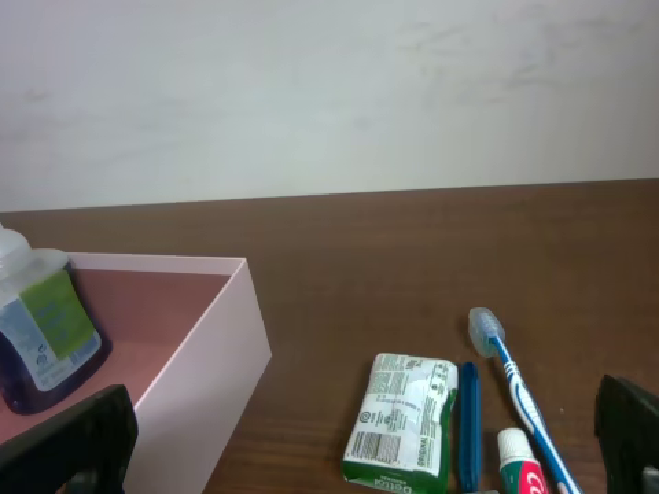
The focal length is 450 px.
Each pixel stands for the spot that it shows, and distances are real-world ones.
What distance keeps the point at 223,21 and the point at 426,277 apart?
39.5cm

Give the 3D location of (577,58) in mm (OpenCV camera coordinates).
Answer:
(288, -219, 502)

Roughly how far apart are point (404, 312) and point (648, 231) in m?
0.286

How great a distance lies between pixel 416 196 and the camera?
0.597 metres

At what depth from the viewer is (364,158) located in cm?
60.6

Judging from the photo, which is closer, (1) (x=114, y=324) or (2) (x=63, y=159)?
(1) (x=114, y=324)

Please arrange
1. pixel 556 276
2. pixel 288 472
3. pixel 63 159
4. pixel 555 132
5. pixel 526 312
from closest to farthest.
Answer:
1. pixel 288 472
2. pixel 526 312
3. pixel 556 276
4. pixel 555 132
5. pixel 63 159

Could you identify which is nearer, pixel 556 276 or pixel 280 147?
pixel 556 276

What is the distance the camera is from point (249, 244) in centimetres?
53.8

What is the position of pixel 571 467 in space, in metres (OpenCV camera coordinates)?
(0.138, 0.125, 0.246)

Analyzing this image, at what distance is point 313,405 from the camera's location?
1.023 ft

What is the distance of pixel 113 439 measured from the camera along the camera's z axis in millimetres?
83

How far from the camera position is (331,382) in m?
0.329

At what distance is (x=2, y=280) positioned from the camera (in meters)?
0.302

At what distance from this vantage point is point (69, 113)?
64.0 centimetres

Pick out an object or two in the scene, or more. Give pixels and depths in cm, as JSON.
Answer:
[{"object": "toothpaste tube", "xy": [526, 464], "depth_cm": 22.6}, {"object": "toothbrush", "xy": [514, 373], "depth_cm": 28.9}, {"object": "green-and-white packet", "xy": [401, 420], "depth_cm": 25.3}]

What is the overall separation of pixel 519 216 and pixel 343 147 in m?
0.243

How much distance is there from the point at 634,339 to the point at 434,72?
1.205ft
